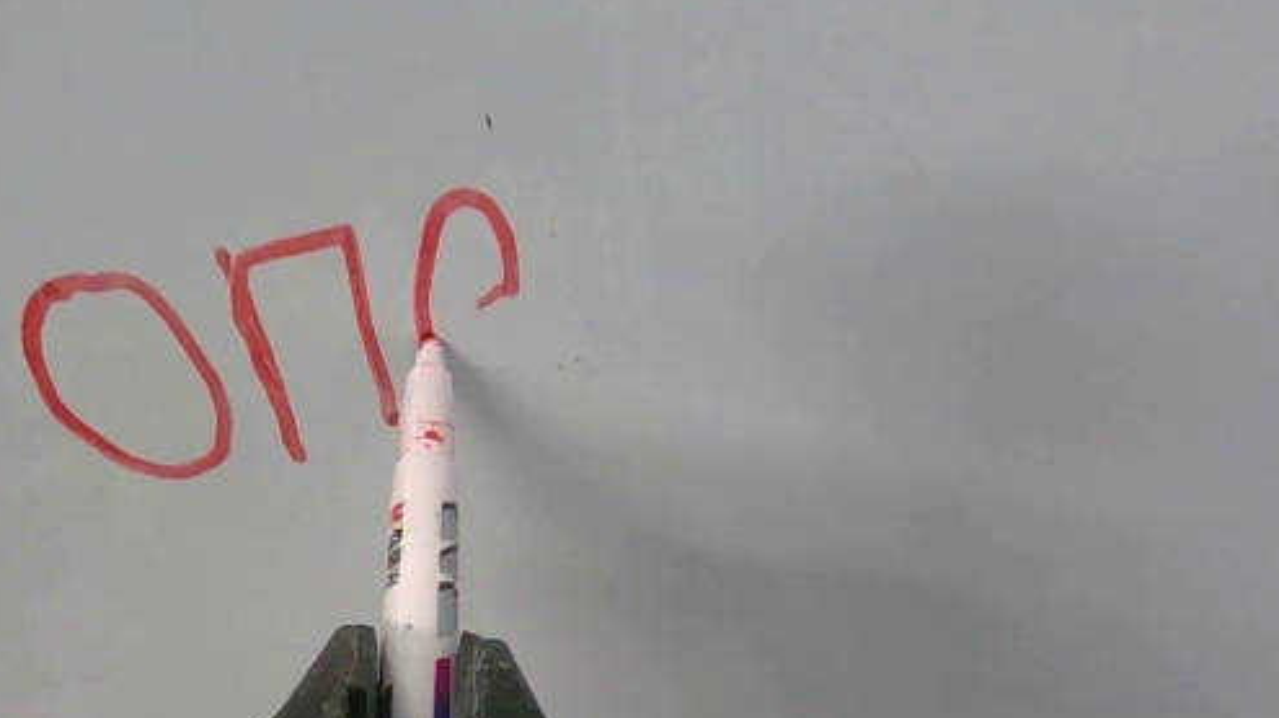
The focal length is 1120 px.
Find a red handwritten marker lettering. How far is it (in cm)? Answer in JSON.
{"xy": [86, 282], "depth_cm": 17.7}
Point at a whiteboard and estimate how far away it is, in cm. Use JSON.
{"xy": [1006, 352], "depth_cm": 20.2}
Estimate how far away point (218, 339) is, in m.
0.186
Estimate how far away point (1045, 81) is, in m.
0.171
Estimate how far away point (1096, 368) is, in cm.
20.7
